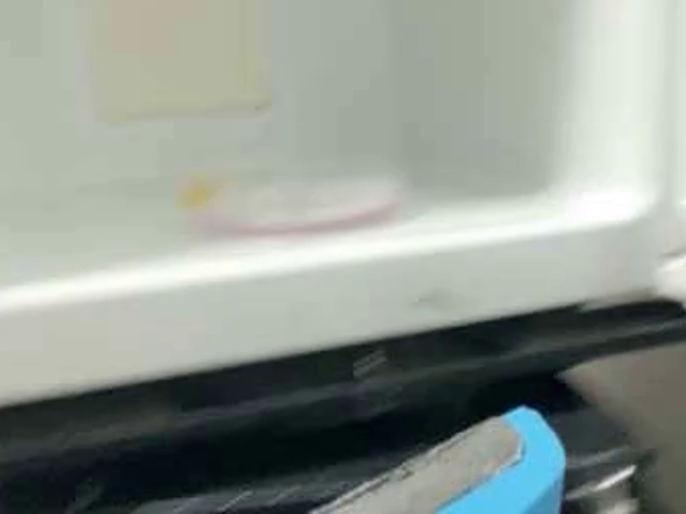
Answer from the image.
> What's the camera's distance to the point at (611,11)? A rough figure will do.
The camera sees the point at (611,11) at a depth of 39 cm.
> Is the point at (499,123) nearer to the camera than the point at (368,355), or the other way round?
Of the two, the point at (368,355) and the point at (499,123), the one nearest the camera is the point at (368,355).
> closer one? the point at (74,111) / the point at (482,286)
Weighing the point at (74,111) against the point at (482,286) for camera distance, the nearer is the point at (482,286).
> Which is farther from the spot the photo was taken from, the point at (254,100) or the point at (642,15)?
In this photo, of the point at (254,100) and the point at (642,15), the more distant one is the point at (254,100).
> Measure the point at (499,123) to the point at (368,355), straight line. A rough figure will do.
From the point at (499,123) to the point at (368,355) it is 20 cm.
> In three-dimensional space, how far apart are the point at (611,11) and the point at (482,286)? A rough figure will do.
From the point at (611,11) to the point at (482,286) it is 13 cm.
